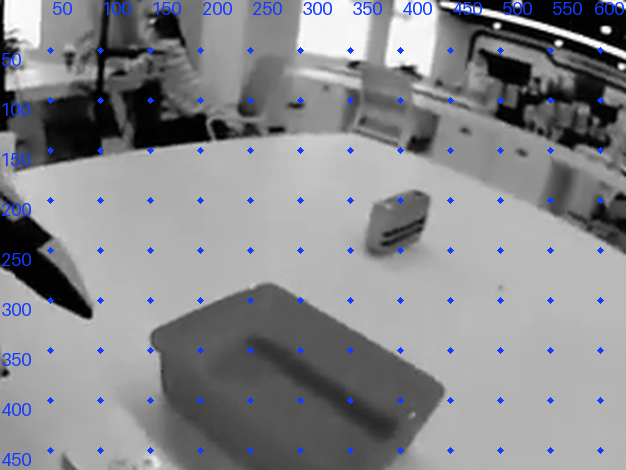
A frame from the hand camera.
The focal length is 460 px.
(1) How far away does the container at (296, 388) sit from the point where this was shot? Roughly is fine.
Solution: around 0.3 m
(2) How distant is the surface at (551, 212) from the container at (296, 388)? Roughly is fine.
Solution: around 3.0 m
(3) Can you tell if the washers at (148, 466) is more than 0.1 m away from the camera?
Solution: yes
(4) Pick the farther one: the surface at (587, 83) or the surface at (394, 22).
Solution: the surface at (394, 22)
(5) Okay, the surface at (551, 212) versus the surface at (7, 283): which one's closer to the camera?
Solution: the surface at (7, 283)
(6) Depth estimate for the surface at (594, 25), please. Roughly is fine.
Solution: around 4.7 m
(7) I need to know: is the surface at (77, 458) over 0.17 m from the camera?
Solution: yes
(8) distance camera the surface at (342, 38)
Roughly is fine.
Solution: around 5.5 m
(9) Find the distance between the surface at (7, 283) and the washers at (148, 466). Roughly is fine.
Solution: around 0.3 m
